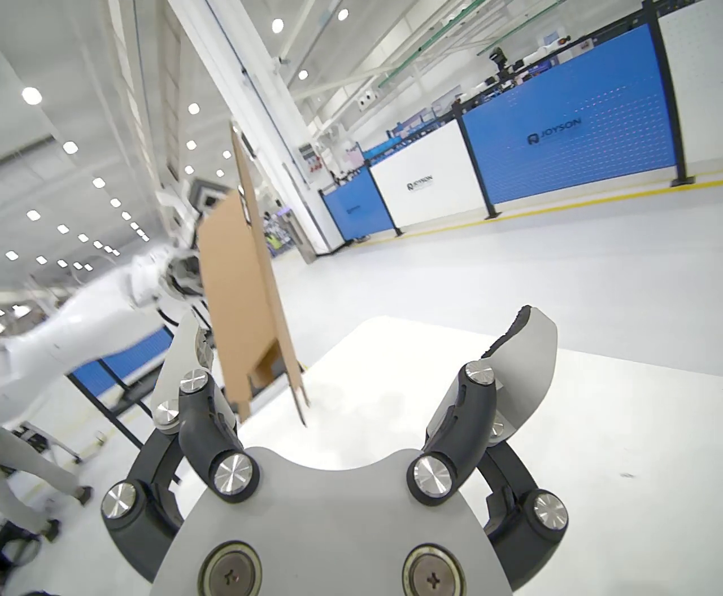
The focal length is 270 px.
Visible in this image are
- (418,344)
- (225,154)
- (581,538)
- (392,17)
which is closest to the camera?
(581,538)

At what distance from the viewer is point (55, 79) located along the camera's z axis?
9.188 ft

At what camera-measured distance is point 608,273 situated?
1291mm

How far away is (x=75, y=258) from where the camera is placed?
4885 mm

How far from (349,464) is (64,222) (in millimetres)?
6732

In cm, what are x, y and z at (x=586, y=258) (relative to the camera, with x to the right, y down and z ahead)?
(144.2, -22.9, 146.9)

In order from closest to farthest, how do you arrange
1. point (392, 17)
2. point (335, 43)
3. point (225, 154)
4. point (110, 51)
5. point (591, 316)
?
1. point (591, 316)
2. point (110, 51)
3. point (392, 17)
4. point (335, 43)
5. point (225, 154)

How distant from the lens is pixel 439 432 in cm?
6.9

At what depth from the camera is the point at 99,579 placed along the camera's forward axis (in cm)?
122.0

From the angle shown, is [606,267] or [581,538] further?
[606,267]

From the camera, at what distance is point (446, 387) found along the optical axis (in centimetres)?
41.9

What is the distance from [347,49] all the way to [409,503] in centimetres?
616.8

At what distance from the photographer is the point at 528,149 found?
2.144m

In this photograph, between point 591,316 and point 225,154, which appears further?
point 225,154

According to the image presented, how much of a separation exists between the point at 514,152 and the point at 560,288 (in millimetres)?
1526

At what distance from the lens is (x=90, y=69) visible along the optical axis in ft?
9.808

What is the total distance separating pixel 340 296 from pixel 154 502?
292.1 cm

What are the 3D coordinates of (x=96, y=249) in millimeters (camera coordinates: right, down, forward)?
(-4611, -915, 5093)

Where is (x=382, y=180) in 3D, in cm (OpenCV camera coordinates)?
(55.7, -157.8, 362.5)

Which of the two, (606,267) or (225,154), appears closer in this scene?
(606,267)

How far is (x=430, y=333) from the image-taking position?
0.556 metres

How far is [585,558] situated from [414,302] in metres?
1.945

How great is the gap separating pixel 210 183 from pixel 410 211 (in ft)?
11.684
